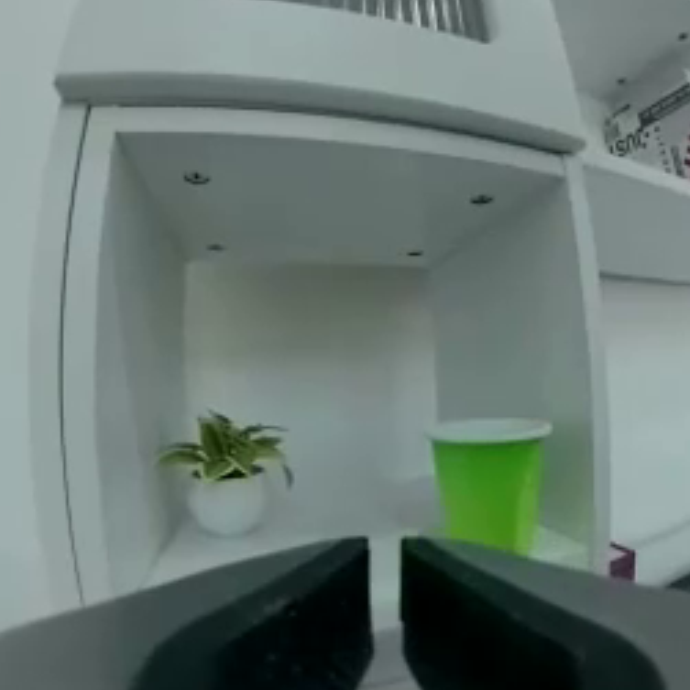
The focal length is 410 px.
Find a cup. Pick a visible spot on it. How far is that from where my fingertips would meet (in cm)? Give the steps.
Where the fingertips would meet: at (406, 522), depth ≈ 11.0 cm
Cup: at (487, 485), depth ≈ 20.1 cm
Ahead = object depth − fingertip depth = 20.1 − 11.0 = 9.1 cm
Right of the fingertips ≈ 4.8 cm
Down from the fingertips ≈ 2.5 cm
Total distance = √(ahead² + right² + down²) = √(9.1² + 4.8² + 2.5²) = 10.6 cm
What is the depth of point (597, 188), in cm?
28.5
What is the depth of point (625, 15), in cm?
41.4
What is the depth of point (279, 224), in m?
0.301
